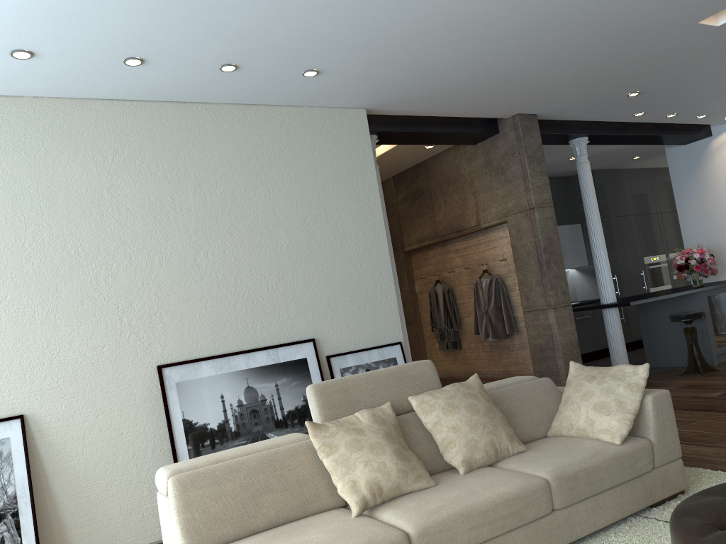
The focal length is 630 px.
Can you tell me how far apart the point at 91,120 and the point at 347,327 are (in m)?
2.38

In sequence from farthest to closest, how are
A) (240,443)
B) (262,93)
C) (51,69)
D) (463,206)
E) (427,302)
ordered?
1. (427,302)
2. (463,206)
3. (262,93)
4. (240,443)
5. (51,69)

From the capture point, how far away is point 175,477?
9.00 feet

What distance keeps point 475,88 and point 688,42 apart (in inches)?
67.3

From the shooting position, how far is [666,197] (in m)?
11.1

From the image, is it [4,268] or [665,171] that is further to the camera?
[665,171]

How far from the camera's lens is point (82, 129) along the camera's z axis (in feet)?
13.8

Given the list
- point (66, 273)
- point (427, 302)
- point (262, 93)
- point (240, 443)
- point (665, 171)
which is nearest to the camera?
point (66, 273)

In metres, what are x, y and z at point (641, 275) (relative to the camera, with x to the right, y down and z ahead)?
(4.62, 0.05, 10.44)

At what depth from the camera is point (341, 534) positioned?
8.34 ft

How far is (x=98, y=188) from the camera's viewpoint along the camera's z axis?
422 cm

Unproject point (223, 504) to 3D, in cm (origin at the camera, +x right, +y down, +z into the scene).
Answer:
(-60, 101, 272)

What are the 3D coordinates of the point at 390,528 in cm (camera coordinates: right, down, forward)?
(11, 105, 256)

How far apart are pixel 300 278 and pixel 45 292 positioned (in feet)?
5.78

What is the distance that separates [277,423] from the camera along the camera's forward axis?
4488mm

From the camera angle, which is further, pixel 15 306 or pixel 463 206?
pixel 463 206

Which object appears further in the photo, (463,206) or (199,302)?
(463,206)

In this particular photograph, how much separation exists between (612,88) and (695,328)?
9.74 ft

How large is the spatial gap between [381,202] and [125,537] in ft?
10.2

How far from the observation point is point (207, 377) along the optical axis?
436 cm

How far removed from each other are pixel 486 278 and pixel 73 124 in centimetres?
453

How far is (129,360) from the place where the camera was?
13.7ft

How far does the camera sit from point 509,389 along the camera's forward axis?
147 inches
